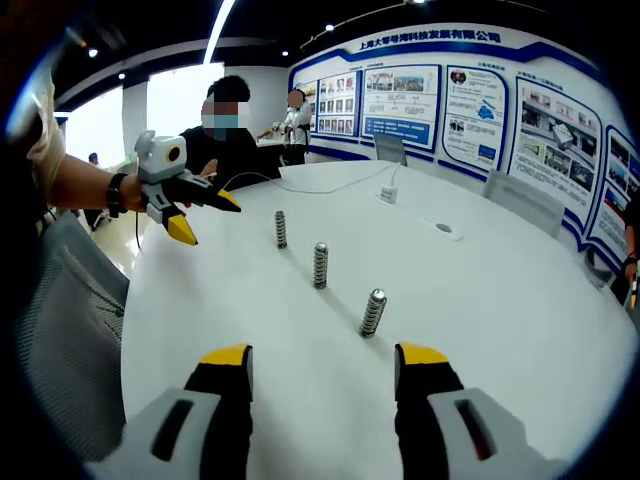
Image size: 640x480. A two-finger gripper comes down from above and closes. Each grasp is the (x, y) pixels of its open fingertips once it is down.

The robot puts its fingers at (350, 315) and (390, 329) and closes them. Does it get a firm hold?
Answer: Yes

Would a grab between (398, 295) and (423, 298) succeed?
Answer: No

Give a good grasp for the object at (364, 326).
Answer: [[353, 312], [391, 323]]

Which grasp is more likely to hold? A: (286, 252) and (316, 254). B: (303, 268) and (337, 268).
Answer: B

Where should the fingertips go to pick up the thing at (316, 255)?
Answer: [[305, 259], [337, 277]]

